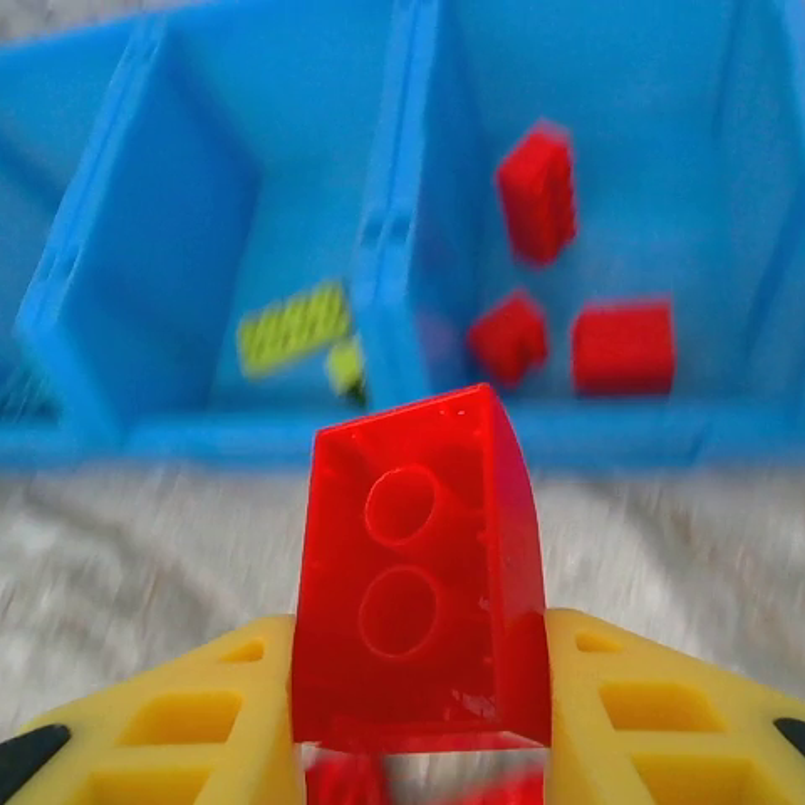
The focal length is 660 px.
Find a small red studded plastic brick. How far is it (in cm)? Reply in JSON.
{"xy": [623, 342], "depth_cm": 28.4}
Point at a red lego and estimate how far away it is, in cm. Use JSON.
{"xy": [418, 633], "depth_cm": 8.1}
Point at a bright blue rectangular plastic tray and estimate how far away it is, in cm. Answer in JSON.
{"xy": [101, 193], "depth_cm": 30.0}
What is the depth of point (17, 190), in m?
0.431
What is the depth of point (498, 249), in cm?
36.0
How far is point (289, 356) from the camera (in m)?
0.360
